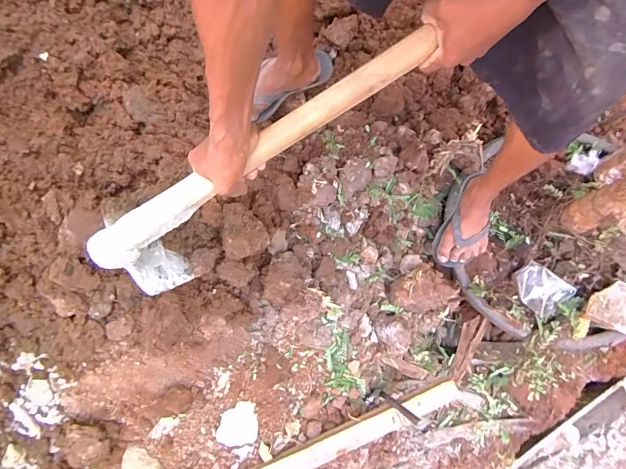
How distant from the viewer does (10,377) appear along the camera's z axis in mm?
682

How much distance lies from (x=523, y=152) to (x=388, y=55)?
346 mm

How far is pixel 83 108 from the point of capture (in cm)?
71.5

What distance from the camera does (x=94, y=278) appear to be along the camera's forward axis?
663 millimetres

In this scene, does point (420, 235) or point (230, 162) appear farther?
point (420, 235)

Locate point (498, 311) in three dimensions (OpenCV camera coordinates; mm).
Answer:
(416, 173, 838)

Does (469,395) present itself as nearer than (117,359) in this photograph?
No

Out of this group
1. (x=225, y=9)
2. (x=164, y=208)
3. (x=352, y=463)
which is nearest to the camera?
(x=225, y=9)

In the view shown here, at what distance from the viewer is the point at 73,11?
722 mm

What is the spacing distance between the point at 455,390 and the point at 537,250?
370 millimetres

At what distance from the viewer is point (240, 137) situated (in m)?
0.43

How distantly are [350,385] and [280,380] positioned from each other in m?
0.15

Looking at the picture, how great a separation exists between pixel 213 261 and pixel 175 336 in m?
0.15

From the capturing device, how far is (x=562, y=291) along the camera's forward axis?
2.745 feet

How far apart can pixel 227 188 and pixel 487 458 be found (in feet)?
3.44

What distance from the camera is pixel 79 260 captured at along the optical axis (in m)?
0.64

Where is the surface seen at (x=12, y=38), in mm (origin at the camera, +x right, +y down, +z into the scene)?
(-507, -331, 630)

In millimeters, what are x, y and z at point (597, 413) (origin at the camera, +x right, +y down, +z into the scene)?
(901, 567, 1181)

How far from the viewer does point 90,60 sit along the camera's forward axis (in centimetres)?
68.4

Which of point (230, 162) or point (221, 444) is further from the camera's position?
point (221, 444)

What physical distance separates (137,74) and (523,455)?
4.630ft

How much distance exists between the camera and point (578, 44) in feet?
1.38

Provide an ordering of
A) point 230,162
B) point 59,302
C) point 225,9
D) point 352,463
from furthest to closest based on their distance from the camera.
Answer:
1. point 352,463
2. point 59,302
3. point 230,162
4. point 225,9
